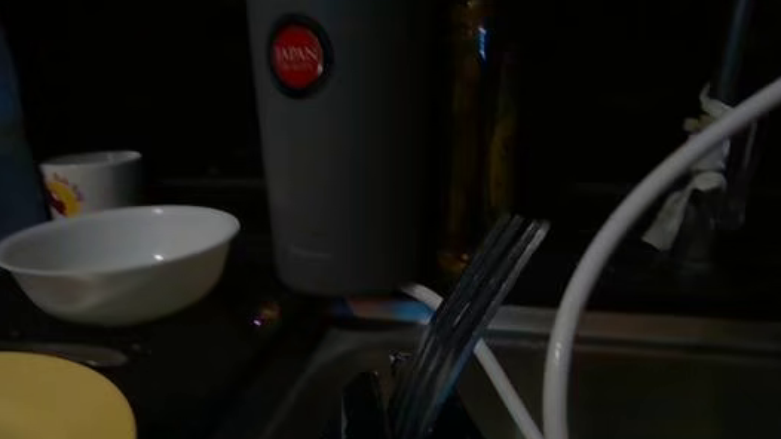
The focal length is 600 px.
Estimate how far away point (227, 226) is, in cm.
41.7
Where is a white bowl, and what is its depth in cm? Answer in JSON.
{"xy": [119, 249], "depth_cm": 45.4}
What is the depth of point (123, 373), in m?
0.33
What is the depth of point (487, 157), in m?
0.41
